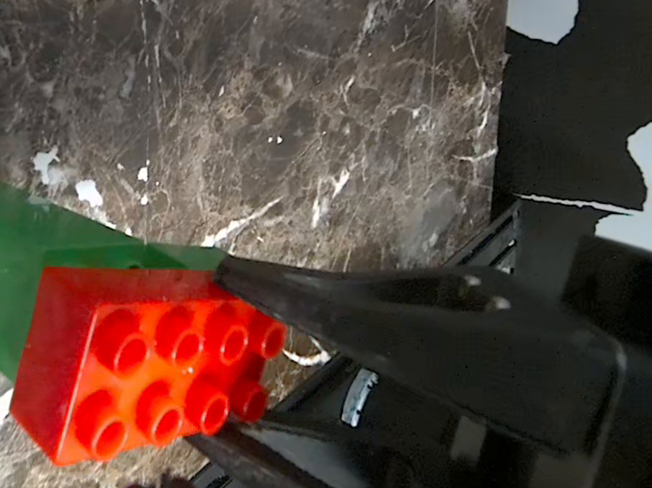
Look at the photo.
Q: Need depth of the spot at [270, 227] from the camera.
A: Approximately 0.333 m.
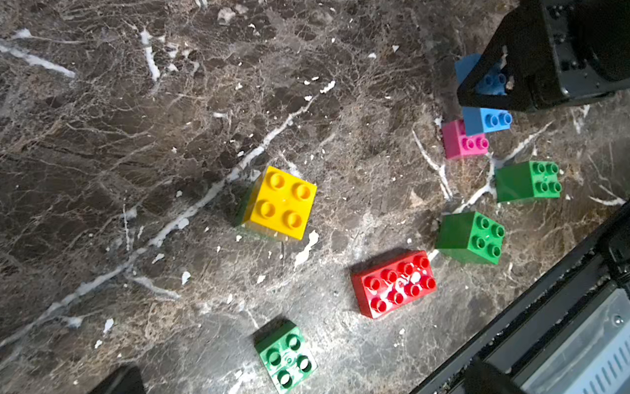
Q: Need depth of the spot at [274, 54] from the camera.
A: Approximately 0.282 m.
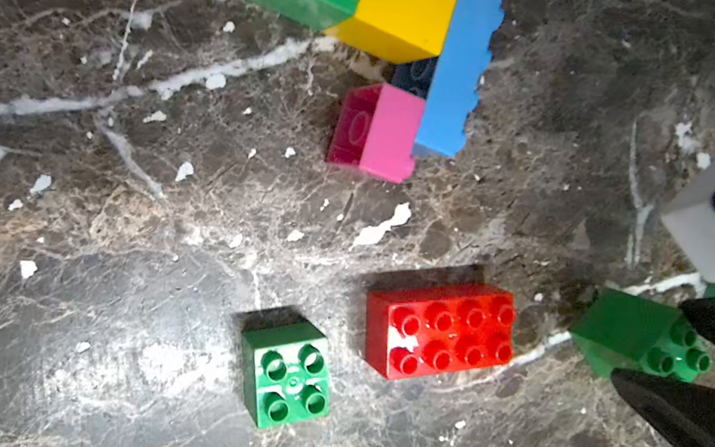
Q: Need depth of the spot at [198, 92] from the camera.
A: Approximately 0.202 m.
